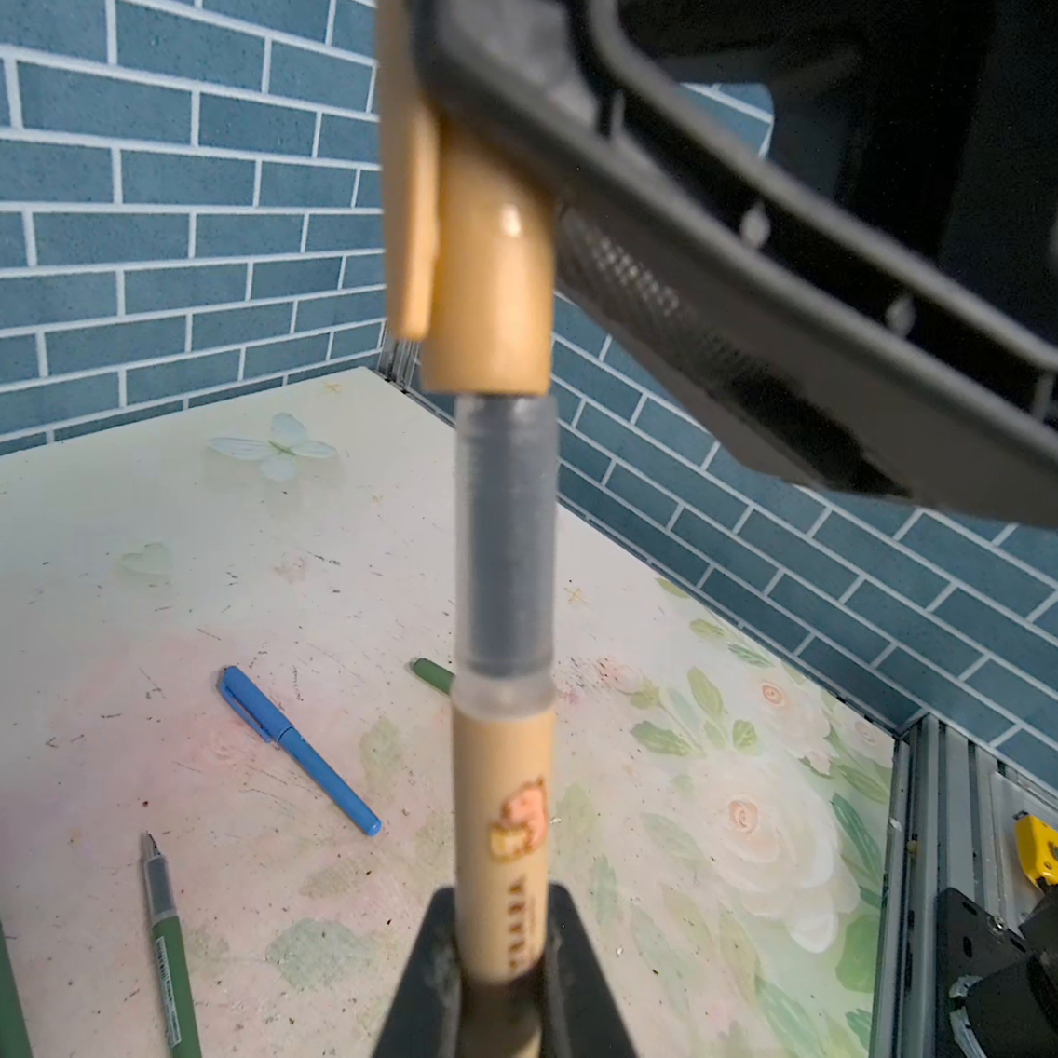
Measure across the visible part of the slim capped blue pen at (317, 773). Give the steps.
Physical span ≈ 13.6 cm
Edge pixels: (221, 673), (377, 834)
Span in the image = √((377 − 221)² + (834 − 673)²) = 224 px
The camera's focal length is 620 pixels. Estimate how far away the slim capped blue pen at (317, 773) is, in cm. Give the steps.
Depth = focal length × physical span ÷ span in the image = 620 × 13.6 ÷ 224 = 37.6 cm
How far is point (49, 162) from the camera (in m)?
0.404
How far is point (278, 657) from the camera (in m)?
0.428
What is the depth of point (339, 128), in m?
0.562
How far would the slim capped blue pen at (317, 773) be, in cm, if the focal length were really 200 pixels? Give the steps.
Depth = focal length × physical span ÷ span in the image = 200 × 13.6 ÷ 224 = 12.1 cm
